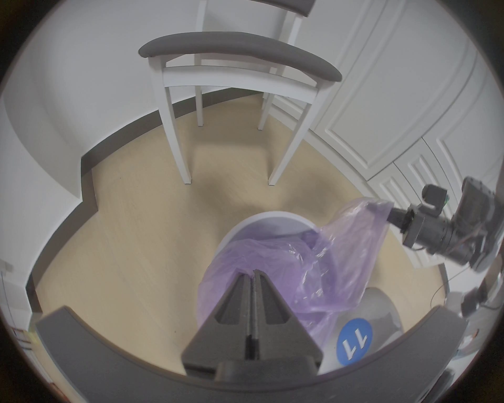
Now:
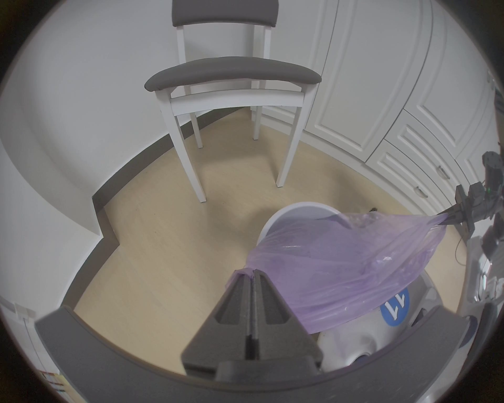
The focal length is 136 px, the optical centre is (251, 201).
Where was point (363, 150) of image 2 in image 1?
[369, 168]
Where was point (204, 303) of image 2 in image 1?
[166, 288]
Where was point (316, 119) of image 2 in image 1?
[328, 123]
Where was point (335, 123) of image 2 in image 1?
[346, 132]
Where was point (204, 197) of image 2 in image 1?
[189, 179]
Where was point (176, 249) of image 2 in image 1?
[149, 227]
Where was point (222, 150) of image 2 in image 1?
[221, 133]
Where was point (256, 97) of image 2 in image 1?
[262, 82]
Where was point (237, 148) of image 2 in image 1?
[237, 134]
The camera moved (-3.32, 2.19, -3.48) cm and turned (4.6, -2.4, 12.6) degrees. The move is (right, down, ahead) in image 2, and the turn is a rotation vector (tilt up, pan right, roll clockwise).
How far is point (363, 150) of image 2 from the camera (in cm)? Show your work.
Same point in image 1: (369, 168)
Lens distortion: too large to triangulate
Estimated depth ≈ 57.6 cm
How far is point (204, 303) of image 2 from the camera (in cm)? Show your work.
Same point in image 1: (166, 288)
Lens distortion: too large to triangulate
Estimated depth ≈ 34.9 cm
